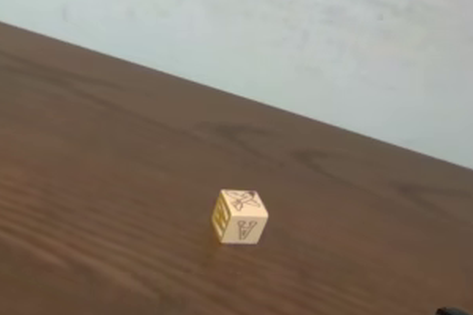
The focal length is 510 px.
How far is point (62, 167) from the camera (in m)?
0.418
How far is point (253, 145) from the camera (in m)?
0.530
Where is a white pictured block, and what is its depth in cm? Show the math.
Position in the image: (238, 213)
Edges: (213, 216), (267, 216)
Size in the image = 267 - 213 = 54 px
True size ~ 4.0 cm
Depth = focal length * true size / size in the image = 510 * 4.0 / 54 = 37.8 cm
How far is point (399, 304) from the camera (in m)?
0.377
